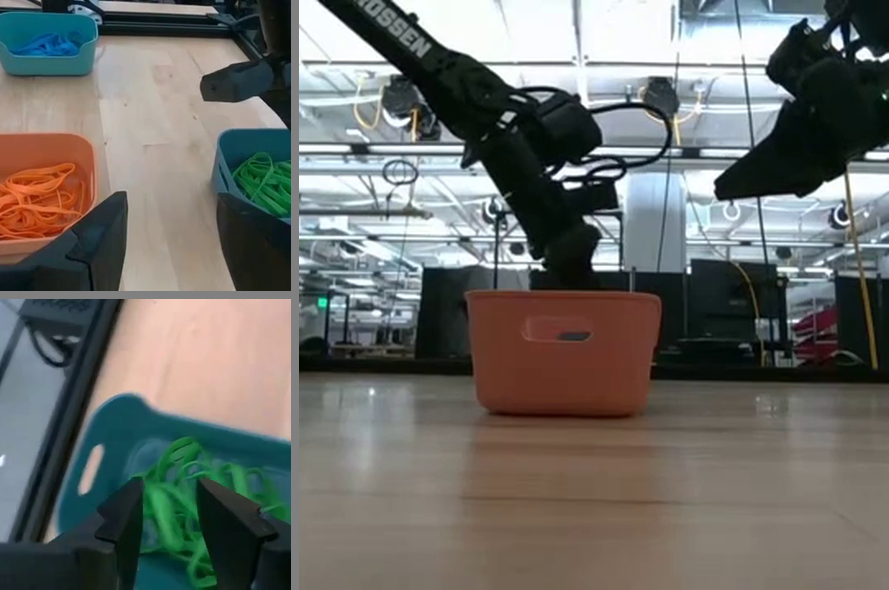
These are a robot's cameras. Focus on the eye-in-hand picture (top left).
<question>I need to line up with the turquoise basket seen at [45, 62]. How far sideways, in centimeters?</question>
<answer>15.7 centimeters left</answer>
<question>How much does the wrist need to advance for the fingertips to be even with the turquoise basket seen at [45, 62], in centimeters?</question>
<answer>35.1 centimeters</answer>
